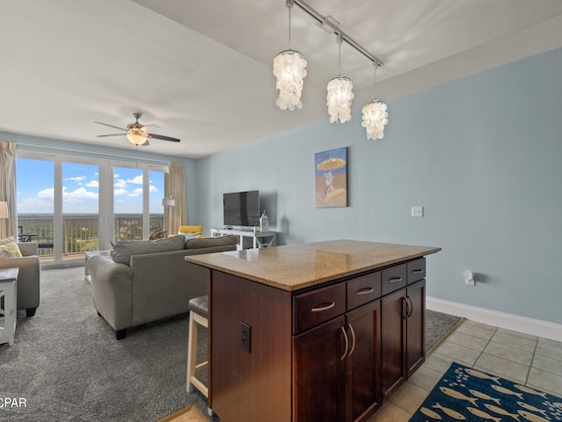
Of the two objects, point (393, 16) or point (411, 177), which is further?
point (411, 177)

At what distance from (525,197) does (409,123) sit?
1.40m

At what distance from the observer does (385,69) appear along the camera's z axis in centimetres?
266

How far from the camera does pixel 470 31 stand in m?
2.10

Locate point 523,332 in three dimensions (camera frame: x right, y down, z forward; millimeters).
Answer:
(2232, 1119, 2612)

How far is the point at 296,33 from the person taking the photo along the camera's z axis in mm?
2072

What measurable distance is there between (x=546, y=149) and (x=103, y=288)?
165 inches

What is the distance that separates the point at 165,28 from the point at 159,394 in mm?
2576

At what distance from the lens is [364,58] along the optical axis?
2464 millimetres

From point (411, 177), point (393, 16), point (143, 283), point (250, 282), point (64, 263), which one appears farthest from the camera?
point (64, 263)

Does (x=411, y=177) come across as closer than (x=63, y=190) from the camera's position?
Yes

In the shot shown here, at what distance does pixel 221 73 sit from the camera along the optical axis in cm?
282

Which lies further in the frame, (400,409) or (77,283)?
(77,283)

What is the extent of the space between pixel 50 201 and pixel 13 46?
13.3 ft

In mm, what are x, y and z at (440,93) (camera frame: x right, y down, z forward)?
(1769, -1314, 3132)

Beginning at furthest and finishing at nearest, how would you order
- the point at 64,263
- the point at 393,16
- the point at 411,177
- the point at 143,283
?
the point at 64,263, the point at 411,177, the point at 143,283, the point at 393,16

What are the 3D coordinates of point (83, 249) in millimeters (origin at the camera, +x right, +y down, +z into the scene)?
(-4338, 842, 5858)

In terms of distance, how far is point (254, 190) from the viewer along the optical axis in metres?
5.58

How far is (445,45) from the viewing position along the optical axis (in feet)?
7.49

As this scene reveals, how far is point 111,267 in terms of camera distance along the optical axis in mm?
2405

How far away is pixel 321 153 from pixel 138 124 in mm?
2736

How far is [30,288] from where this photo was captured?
8.97 ft

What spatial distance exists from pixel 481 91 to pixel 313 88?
1.70m
